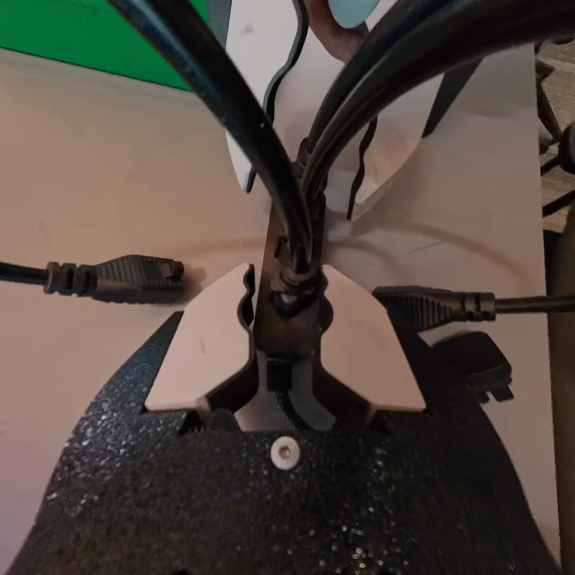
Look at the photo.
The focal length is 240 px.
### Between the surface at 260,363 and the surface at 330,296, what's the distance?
3.5 in

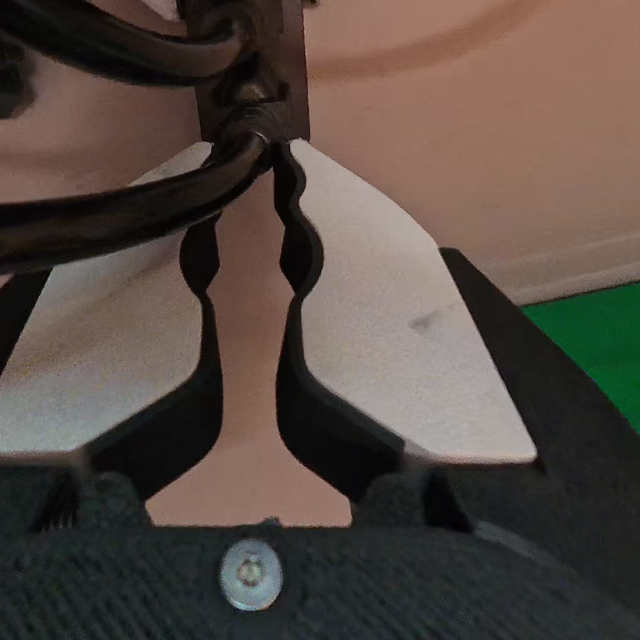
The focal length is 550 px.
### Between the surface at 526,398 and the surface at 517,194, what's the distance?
6.8 in

